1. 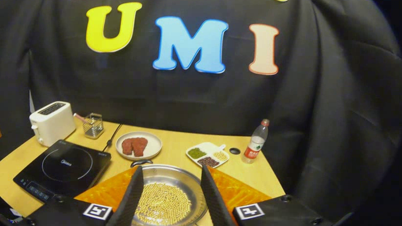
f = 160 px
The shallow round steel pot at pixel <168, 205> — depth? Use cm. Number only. 38.9
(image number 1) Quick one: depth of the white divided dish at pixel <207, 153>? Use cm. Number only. 66.8
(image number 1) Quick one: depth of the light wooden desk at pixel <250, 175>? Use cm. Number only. 56.8
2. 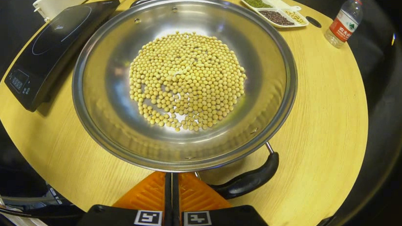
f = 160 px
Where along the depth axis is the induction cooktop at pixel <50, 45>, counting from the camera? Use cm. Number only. 19.1
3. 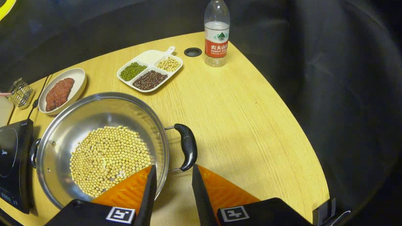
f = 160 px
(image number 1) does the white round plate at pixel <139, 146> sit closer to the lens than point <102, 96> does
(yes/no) Yes
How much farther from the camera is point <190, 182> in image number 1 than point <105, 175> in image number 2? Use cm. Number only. 27.3
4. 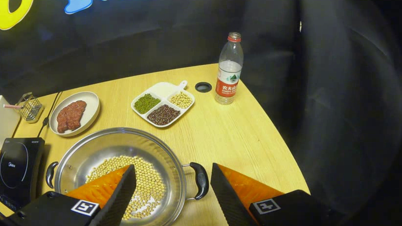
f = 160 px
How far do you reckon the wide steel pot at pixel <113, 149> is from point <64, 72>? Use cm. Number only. 49.6
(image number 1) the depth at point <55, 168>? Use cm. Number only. 32.2
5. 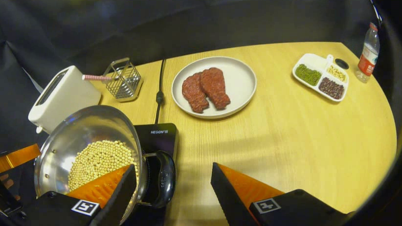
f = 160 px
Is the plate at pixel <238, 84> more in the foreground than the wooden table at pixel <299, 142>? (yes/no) No
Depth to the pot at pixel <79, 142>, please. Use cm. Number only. 24.2
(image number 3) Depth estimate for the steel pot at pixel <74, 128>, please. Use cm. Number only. 25.7
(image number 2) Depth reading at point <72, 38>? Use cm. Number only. 19.9
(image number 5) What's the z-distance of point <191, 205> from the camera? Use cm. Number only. 23.4
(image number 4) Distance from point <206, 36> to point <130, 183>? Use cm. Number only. 59.8
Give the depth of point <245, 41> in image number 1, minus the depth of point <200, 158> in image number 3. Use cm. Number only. 42.6
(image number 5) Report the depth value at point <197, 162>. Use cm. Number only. 28.8
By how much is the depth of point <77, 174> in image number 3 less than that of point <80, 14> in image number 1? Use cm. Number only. 28.5
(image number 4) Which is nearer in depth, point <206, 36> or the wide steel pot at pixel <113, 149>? wide steel pot at pixel <113, 149>
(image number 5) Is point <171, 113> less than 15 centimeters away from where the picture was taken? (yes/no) No
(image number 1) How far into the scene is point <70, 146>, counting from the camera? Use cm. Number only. 45.5
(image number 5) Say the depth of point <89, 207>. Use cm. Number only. 5.7
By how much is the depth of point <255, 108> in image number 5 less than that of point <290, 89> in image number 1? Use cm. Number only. 43.4
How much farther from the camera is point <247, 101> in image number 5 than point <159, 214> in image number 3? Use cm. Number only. 12.2
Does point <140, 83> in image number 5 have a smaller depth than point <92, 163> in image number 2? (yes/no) No
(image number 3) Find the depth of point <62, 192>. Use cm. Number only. 16.8
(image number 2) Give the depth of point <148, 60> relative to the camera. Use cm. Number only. 20.3
